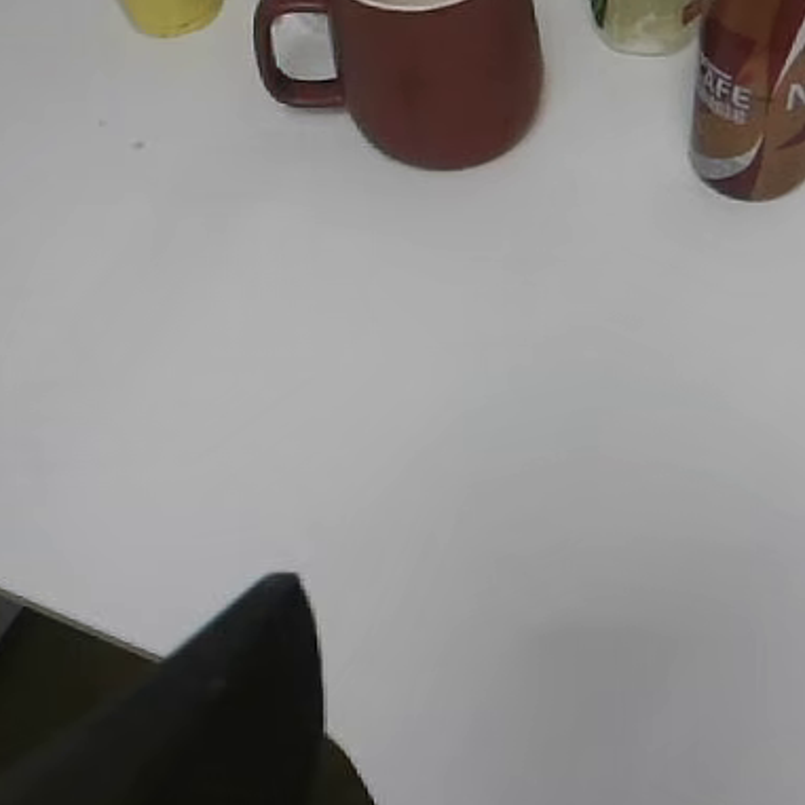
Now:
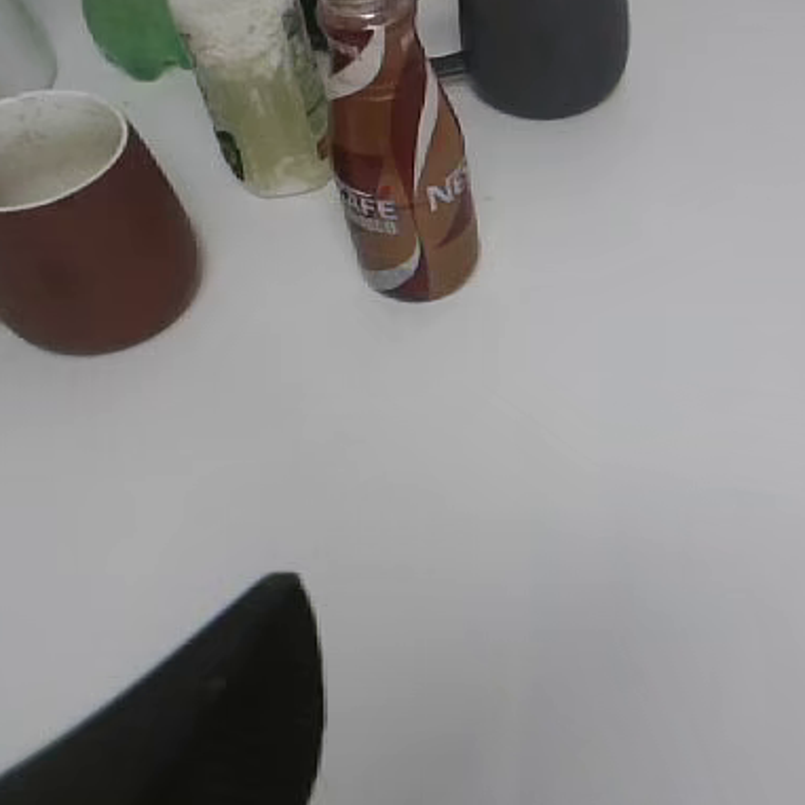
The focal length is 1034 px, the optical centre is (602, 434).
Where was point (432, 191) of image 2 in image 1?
[794, 88]
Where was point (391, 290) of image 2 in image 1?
[715, 180]
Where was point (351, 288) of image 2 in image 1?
[674, 168]
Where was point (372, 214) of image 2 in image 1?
[725, 98]
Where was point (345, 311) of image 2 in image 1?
[663, 189]
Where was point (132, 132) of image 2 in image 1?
out of view
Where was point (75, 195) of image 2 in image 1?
[449, 8]
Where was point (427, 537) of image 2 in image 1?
[681, 442]
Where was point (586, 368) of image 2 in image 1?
out of view
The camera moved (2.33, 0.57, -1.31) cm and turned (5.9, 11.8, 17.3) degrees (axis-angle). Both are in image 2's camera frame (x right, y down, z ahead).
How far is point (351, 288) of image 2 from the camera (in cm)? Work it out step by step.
Match in image 1: (674, 168)
Lens distortion: small
With the camera's turn undone = (674, 168) rotated by (-5.9, -11.8, -17.3) degrees = (397, 298)
Disparity in x = 397 − 351 = 46 px
Pixels from centre = 397 − 602 = -205 px
Depth = (focal length × move right − pixels from centre × move ahead) / disparity = (1034 × 2.33 − (-205) × (-1.31)) / 46 = (2409.22 − 268.55) / 46 = 2140.67 / 46 = 46.5 cm
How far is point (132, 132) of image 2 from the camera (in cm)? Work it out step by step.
Match in image 1: out of view, so can't triangulate
Estimated depth ≈ 42.7 cm
